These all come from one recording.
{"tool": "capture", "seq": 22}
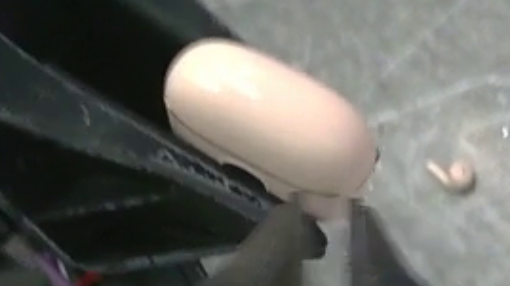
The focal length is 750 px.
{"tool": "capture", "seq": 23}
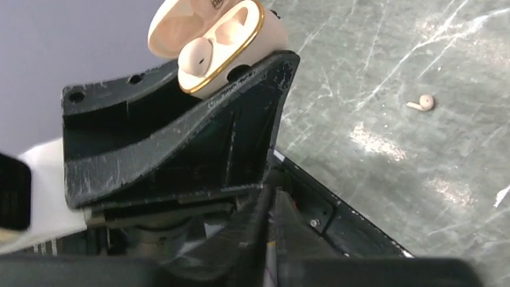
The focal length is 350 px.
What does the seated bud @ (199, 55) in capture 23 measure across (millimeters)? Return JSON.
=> {"value_mm": 13}
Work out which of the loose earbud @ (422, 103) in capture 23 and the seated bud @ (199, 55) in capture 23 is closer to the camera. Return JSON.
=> {"value": "seated bud"}
